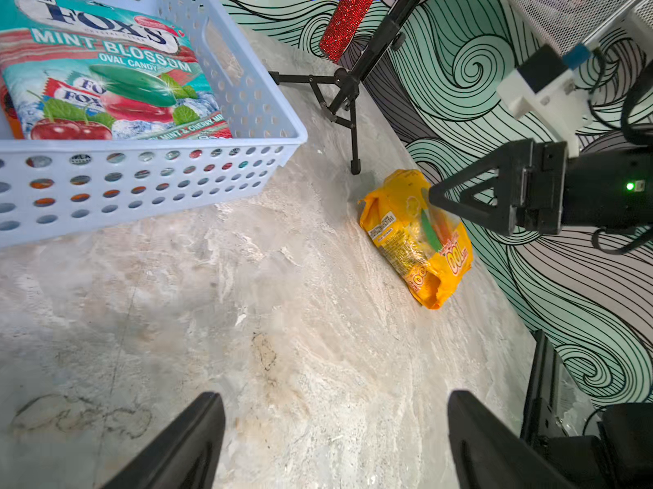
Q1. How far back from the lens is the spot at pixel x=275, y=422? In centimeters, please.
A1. Somewhere near 20.1 cm.

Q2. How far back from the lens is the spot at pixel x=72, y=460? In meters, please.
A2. I'd estimate 0.139 m.

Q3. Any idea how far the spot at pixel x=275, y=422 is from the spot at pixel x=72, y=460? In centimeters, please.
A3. It's about 11.1 cm.

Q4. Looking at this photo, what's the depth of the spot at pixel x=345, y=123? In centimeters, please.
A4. About 45.6 cm.

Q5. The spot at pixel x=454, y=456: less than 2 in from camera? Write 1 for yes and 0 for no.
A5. 0

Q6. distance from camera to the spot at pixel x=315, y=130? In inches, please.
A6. It's roughly 17.8 in from the lens.

